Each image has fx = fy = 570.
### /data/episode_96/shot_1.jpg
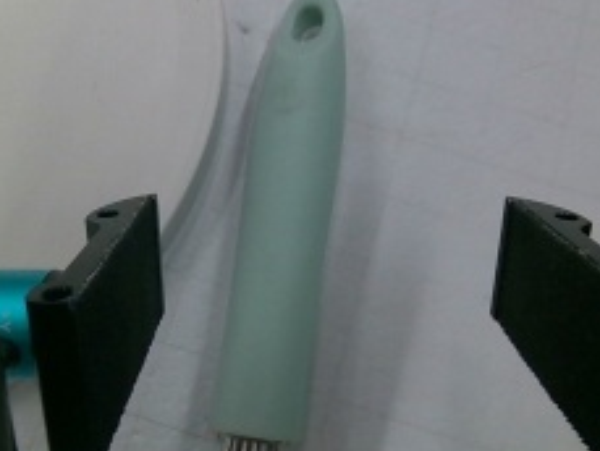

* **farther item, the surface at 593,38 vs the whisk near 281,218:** surface at 593,38
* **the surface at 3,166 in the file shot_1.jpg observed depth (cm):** 14.5
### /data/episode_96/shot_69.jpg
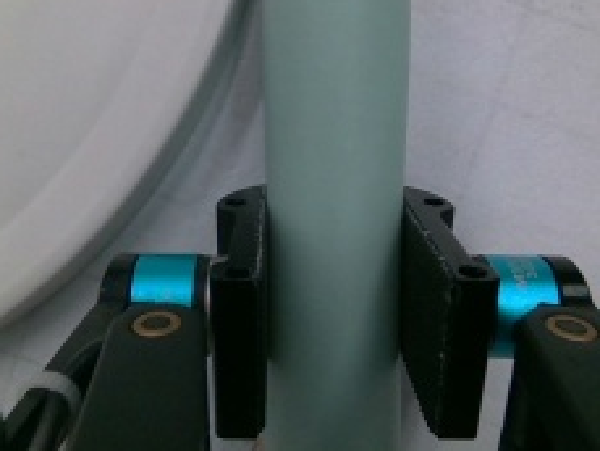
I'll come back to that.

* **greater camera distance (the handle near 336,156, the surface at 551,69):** surface at 551,69
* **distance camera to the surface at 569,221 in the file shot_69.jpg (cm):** 11.2
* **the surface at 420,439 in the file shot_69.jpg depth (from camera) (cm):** 11.0
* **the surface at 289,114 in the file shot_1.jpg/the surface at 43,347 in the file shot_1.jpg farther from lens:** surface at 289,114 in the file shot_1.jpg
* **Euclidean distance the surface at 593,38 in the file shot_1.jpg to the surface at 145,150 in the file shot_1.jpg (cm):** 14.8
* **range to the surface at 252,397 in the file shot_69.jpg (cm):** 7.4
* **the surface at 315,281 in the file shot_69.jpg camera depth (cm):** 8.3
